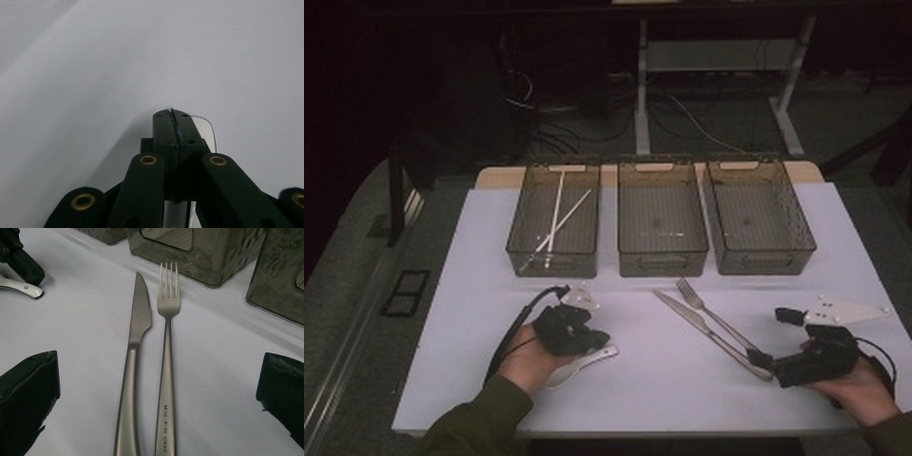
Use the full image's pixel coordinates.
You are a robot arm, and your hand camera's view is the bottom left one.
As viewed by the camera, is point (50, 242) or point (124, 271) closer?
point (124, 271)

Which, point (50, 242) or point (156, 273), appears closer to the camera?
point (156, 273)

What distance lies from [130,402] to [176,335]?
7.5cm

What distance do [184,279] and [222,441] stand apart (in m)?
0.177

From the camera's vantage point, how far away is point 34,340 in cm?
20.2

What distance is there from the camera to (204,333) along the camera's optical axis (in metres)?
0.190

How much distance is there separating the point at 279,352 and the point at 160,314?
106mm

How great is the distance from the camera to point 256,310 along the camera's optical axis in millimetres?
201

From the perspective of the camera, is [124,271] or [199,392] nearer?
[199,392]

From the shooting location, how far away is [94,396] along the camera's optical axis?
15.7 cm

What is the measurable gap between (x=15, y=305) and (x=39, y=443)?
0.184 m

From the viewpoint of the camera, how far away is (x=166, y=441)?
5.17 inches

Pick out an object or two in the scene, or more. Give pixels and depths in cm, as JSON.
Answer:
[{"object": "knife", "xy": [134, 356], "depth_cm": 17.5}]

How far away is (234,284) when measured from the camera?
231mm

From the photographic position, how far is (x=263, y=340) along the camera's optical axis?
17.8 centimetres

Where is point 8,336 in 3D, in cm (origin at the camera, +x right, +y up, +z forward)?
(-15.3, 0.6, 20.9)

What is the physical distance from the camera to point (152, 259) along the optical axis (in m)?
0.272

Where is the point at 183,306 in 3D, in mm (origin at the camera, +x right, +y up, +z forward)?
(32, 37, 215)
